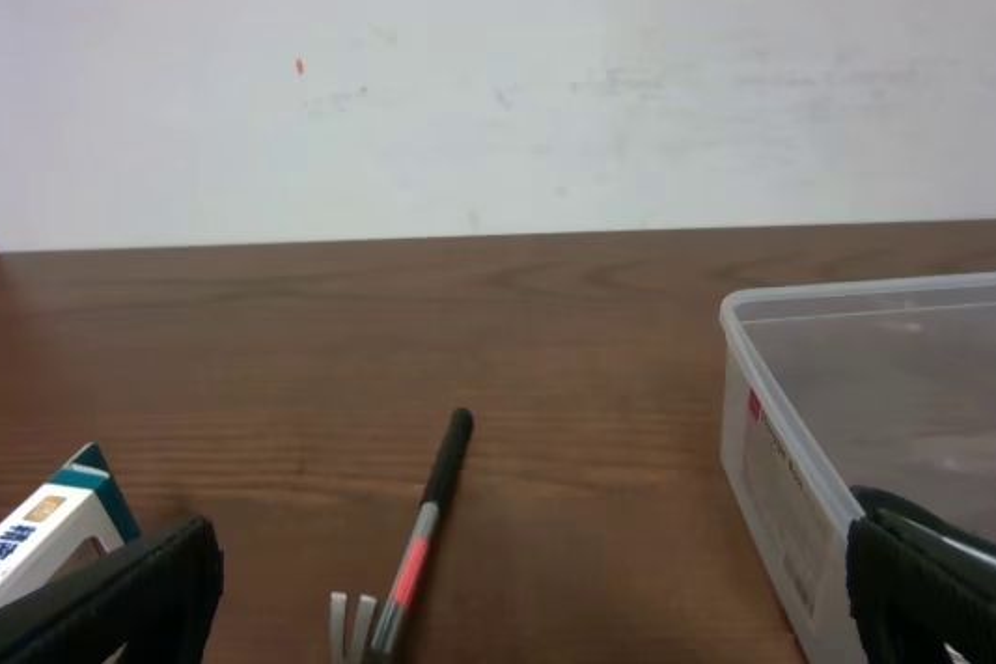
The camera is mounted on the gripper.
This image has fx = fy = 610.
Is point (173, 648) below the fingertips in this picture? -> yes
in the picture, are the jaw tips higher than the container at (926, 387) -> no
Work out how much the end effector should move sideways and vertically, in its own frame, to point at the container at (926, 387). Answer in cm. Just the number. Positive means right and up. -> [+22, -12]
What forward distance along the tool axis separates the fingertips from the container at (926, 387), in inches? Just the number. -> 9
